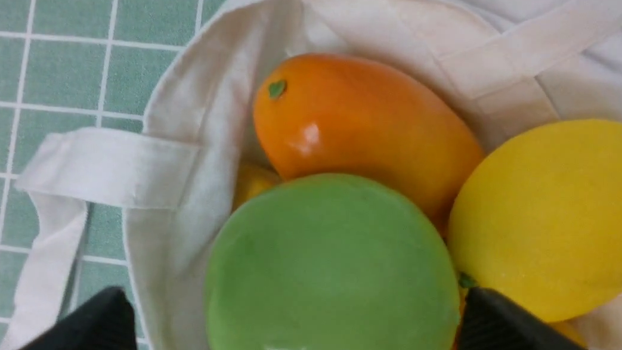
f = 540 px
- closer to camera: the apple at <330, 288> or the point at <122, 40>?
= apple at <330, 288>
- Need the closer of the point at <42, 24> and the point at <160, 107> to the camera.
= point at <160, 107>
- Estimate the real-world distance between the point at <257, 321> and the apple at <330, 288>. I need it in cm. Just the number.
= 2.1
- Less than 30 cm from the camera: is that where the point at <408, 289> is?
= Yes.
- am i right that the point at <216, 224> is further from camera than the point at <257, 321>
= Yes.
